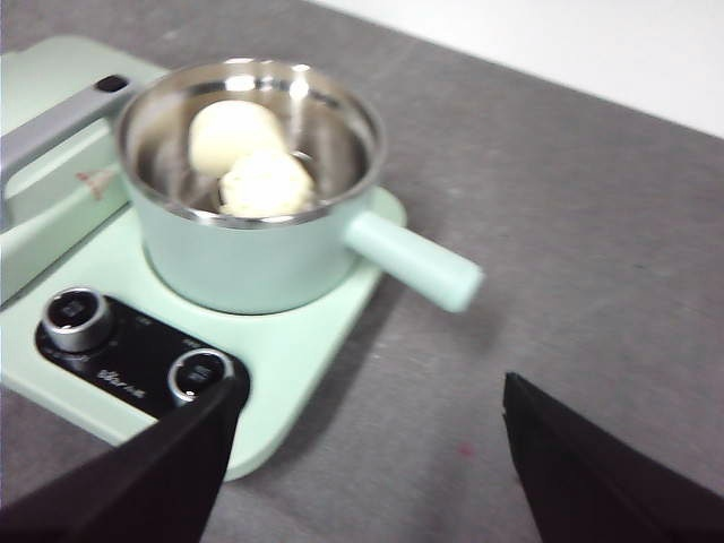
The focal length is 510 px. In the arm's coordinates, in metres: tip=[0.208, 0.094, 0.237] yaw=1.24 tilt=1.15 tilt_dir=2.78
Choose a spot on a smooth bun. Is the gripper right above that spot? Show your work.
Smooth bun: at (232, 129)
Where the gripper would land: below the image
Gap right in the image ≈ -0.087 m
Gap up in the image ≈ 0.232 m
Image right, in the arm's axes = (cos(yaw), sin(yaw)) = (cos(1.24), sin(1.24)) = (0.325, 0.946)
Image up, in the arm's axes = (-sin(yaw), cos(yaw)) = (-0.946, 0.325)
Move = gap right * image right + gap up * image up = -0.087 * (0.325, 0.946) + 0.232 * (-0.946, 0.325) = (-0.248, -0.007) m
Goal = tip + move = (0.208, 0.094) + (-0.248, -0.007) = (-0.040, 0.087) m
Length of the move = sqrt((-0.248)^2 + (-0.007)^2) = 0.248 m
Lined up (within 0.02 m)? 0.248 >= 0.02, so no
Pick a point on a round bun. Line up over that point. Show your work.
Round bun: at (267, 182)
Where the gripper would land: below the image
Gap right in the image ≈ -0.059 m
Gap up in the image ≈ 0.191 m
Image right, in the arm's axes = (cos(yaw), sin(yaw)) = (cos(1.24), sin(1.24)) = (0.325, 0.946)
Image up, in the arm's axes = (-sin(yaw), cos(yaw)) = (-0.946, 0.325)
Move = gap right * image right + gap up * image up = -0.059 * (0.325, 0.946) + 0.191 * (-0.946, 0.325) = (-0.200, 0.006) m
Goal = tip + move = (0.208, 0.094) + (-0.200, 0.006) = (0.008, 0.100) m
Length of the move = sqrt((-0.200)^2 + 0.006^2) = 0.200 m
Already lined up (within 0.02 m)? 0.200 >= 0.02, so no
